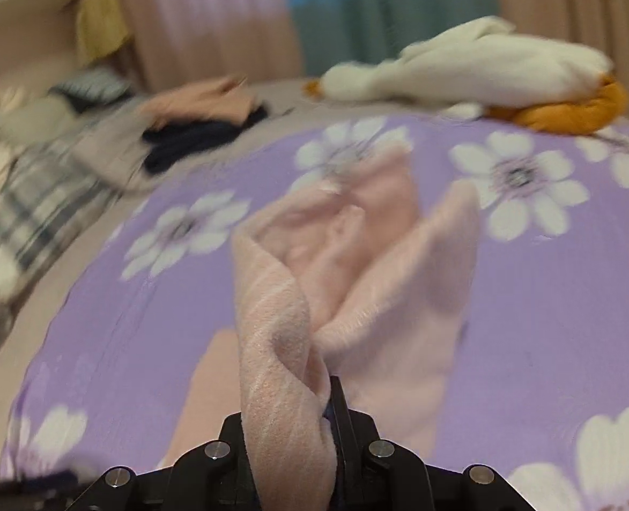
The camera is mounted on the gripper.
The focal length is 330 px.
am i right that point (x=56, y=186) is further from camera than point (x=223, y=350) yep
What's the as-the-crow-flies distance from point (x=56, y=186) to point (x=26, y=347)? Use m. 0.487m
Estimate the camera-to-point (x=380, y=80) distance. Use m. 0.737m
